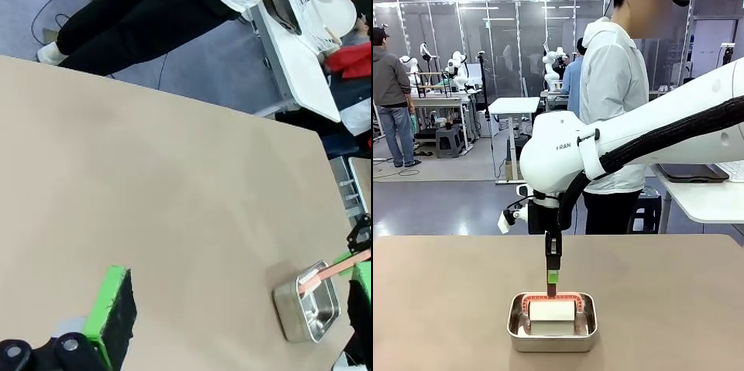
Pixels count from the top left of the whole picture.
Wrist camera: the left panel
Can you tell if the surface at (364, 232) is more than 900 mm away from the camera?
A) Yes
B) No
B
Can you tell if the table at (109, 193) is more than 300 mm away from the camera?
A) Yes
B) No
A
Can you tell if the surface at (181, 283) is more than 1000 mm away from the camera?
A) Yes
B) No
B
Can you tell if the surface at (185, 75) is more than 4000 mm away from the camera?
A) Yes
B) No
B
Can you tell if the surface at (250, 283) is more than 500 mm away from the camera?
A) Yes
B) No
A
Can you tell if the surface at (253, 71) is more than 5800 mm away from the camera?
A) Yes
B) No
B
